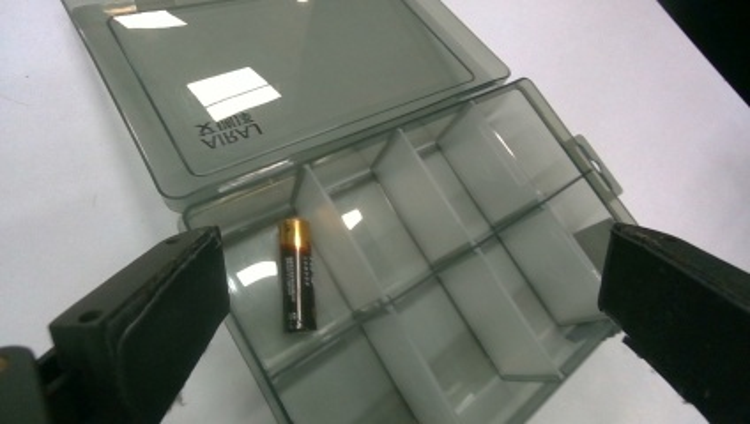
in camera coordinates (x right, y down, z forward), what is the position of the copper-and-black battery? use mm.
[-34, 20, 164]
